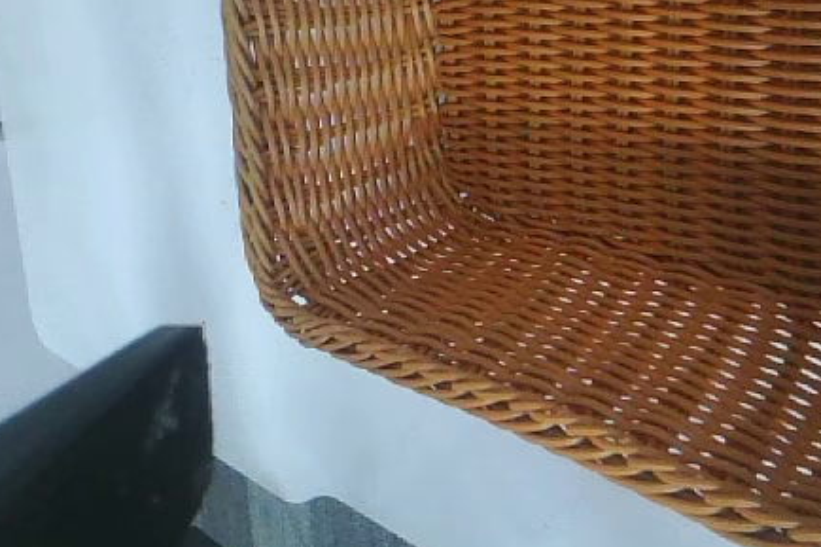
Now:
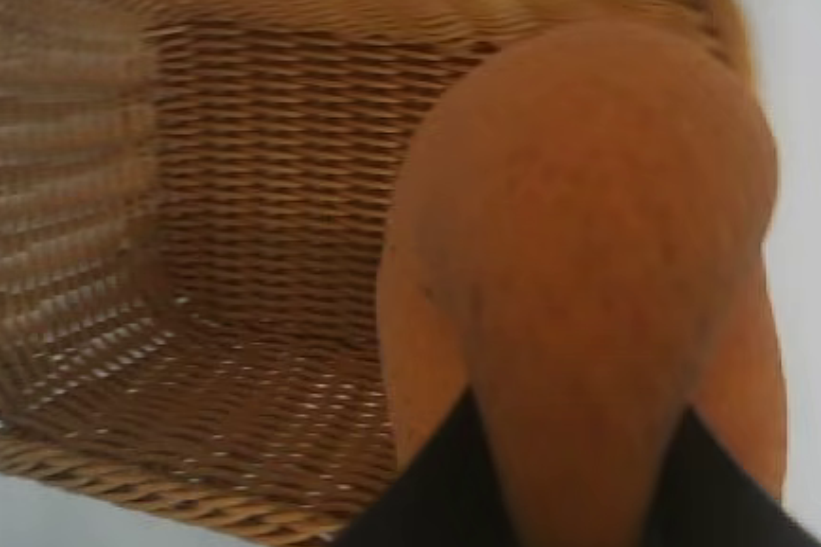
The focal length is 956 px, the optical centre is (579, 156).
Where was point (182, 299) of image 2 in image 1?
[462, 195]
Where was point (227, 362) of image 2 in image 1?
[498, 254]
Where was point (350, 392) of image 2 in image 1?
[606, 290]
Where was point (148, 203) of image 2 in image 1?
[430, 102]
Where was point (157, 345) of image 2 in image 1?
[440, 236]
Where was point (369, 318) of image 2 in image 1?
[625, 217]
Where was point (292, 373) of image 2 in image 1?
[553, 268]
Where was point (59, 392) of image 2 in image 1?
[354, 275]
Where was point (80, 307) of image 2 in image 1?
[373, 199]
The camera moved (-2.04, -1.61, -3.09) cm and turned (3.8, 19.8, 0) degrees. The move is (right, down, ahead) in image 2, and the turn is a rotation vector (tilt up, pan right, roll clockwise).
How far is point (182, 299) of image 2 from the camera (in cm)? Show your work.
In image 1: (462, 195)
Lens distortion: small
Corrected for the turn = (462, 195) rotated by (-3.8, -19.8, 0) degrees = (95, 267)
Parallax in x = 95 − 182 = -87 px
Pixels from centre = 95 − 579 = -484 px
Depth = (focal length × move right − pixels from centre × move ahead) ÷ parallax = (956 × (-2.04) − (-484) × (-3.09)) ÷ (-87) = (-1950.24 − 1495.56) ÷ (-87) = -3445.8 ÷ (-87) = 39.6 cm
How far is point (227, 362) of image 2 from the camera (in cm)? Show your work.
In image 1: (498, 254)
Lens distortion: small
Corrected for the turn = (498, 254) rotated by (-3.8, -19.8, 0) degrees = (138, 332)
Parallax in x = 138 − 227 = -89 px
Pixels from centre = 138 − 579 = -441 px
Depth = (focal length × move right − pixels from centre × move ahead) ÷ parallax = (956 × (-2.04) − (-441) × (-3.09)) ÷ (-89) = (-1950.24 − 1362.69) ÷ (-89) = -3312.93 ÷ (-89) = 37.2 cm
